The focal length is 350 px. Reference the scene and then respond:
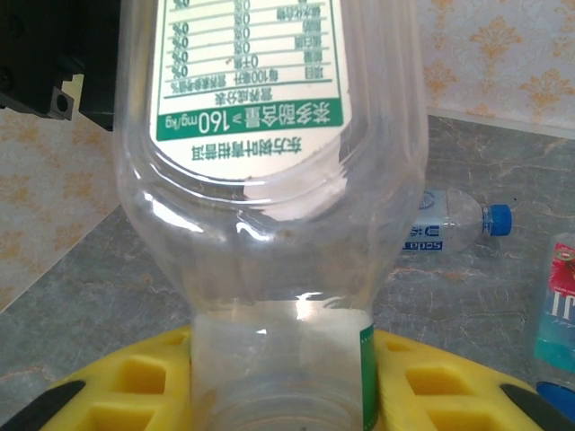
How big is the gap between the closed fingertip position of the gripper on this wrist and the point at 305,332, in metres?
0.029

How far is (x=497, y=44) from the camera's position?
453mm

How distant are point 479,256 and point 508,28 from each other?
11.52 inches

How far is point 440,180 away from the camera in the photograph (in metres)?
0.451

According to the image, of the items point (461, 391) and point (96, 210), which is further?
point (96, 210)

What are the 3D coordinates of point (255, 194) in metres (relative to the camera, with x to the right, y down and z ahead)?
(-0.007, -0.004, 0.068)

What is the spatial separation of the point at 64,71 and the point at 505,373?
369mm

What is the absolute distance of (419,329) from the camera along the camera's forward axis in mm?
340

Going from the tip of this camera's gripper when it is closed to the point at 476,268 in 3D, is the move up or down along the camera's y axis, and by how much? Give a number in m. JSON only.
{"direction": "down", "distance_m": 0.023}

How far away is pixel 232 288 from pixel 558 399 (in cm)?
30.6

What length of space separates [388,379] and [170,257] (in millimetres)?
50

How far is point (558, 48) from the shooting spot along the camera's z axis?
16.51 inches

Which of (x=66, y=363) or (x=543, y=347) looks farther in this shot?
(x=66, y=363)

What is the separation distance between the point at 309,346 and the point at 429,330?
0.313 meters

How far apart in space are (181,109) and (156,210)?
0.021 m

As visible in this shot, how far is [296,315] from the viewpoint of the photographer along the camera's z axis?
68 mm

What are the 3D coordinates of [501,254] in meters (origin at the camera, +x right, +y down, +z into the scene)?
(0.222, 0.044, 0.367)

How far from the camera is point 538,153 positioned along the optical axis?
43.8 centimetres

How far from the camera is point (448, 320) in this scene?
33.8cm

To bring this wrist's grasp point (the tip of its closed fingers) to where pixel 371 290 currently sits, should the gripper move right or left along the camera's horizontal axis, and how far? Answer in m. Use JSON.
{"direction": "right", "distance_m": 0.017}

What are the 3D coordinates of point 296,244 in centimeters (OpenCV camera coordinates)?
(0.1, 0.6, 7.0)

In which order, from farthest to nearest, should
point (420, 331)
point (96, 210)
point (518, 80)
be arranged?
point (96, 210)
point (518, 80)
point (420, 331)

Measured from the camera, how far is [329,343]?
6.7 centimetres

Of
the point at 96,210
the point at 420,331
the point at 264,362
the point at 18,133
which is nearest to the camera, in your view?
the point at 264,362

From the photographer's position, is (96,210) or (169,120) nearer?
(169,120)

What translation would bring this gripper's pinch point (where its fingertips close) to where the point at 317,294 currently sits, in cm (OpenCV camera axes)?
(0.5, -1.9, -2.3)

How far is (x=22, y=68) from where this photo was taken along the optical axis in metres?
0.100
